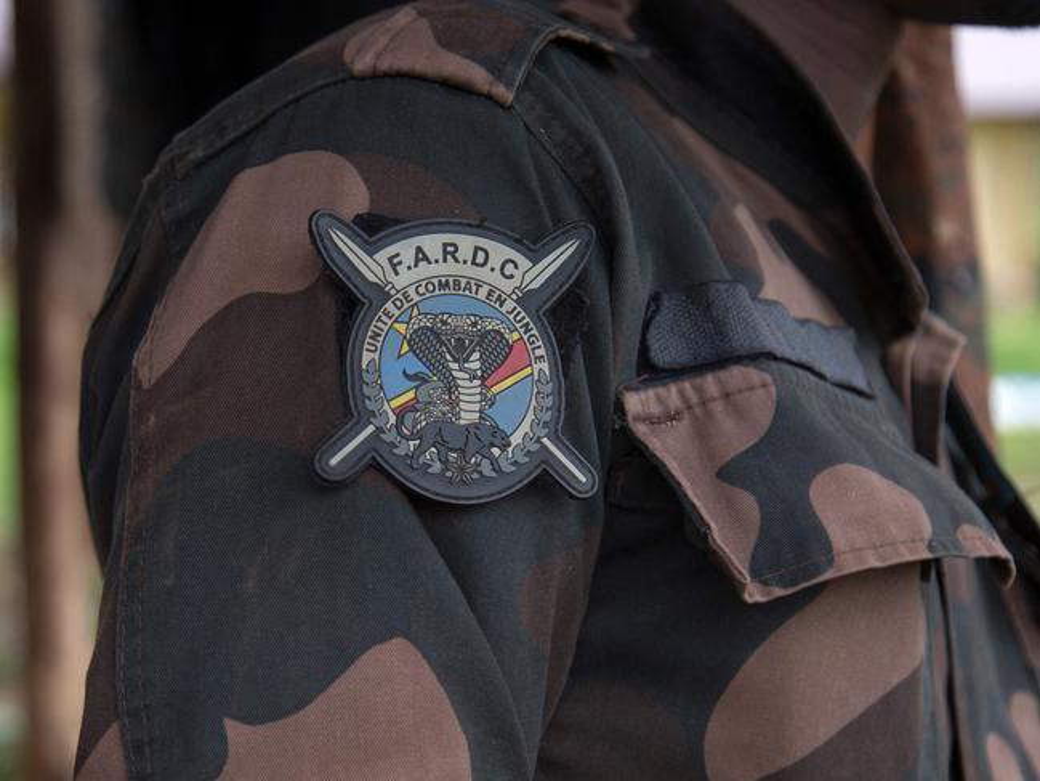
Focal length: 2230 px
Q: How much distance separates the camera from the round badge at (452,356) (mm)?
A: approx. 649 mm
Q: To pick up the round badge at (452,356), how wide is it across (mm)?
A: approx. 83 mm
